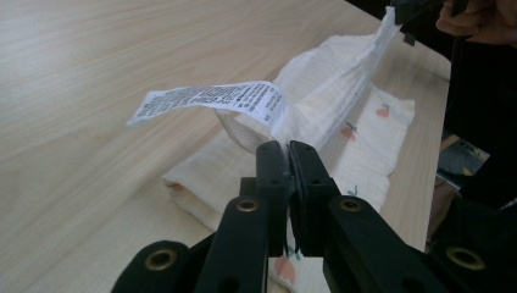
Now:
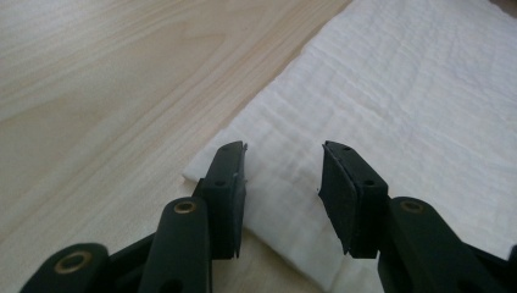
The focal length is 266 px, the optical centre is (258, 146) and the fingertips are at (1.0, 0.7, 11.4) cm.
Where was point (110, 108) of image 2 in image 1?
[115, 135]
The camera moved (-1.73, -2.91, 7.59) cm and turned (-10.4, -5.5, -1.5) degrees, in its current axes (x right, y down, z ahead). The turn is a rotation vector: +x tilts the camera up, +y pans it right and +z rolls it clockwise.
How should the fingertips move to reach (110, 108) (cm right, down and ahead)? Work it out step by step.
Same point in image 1: (115, 135)
Lens distortion: small
Corrected for the turn = (115, 135) rotated by (10.4, 5.5, 1.5) degrees = (144, 84)
Parallax in x = 144 - 110 = 34 px
Pixels from centre = 144 - 258 = -114 px
Depth = (focal length × move right - pixels from centre × move ahead) / parallax = (266 × (-1.73) - (-114) × 7.59) / 34 = (-460.18 - (-865.26)) / 34 = 405.08 / 34 = 11.9 cm
Right of the camera = (x - centre x) × depth / focal length = (110 - 258) × 11.9 / 266 = -6.6 cm
Down from the camera = (y - centre y) × depth / focal length = (108 - 146) × 11.9 / 266 = -1.7 cm
Offset = (right, down, depth) - fingertips = (-6.6, -1.7, 11.9) - (1.0, 0.7, 11.4) = (-7.6, -2.4, 0.5) cm
Would closing now pinch that exact spot? no
